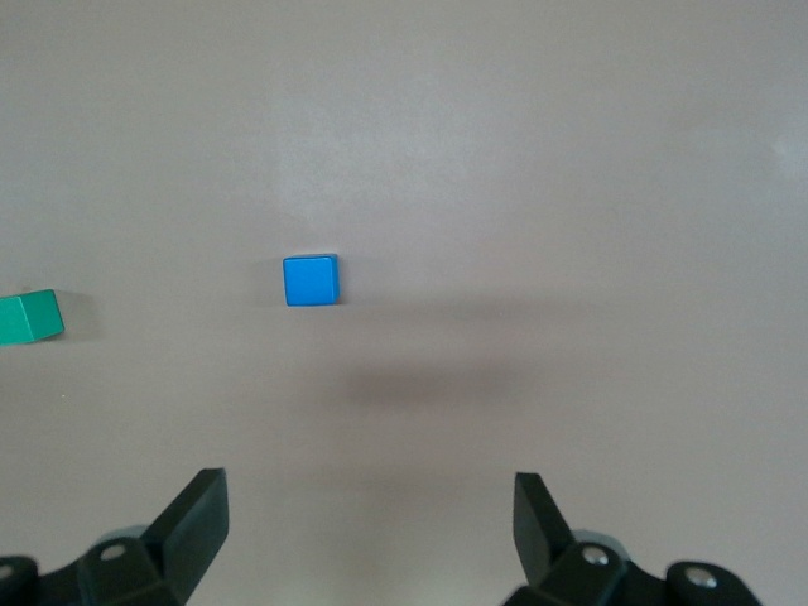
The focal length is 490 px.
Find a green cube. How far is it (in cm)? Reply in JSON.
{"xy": [29, 316], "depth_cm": 50.9}
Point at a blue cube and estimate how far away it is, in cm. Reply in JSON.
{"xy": [312, 274], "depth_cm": 49.7}
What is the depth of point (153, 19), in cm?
49.7
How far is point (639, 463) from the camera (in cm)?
58.8
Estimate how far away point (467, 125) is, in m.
0.519
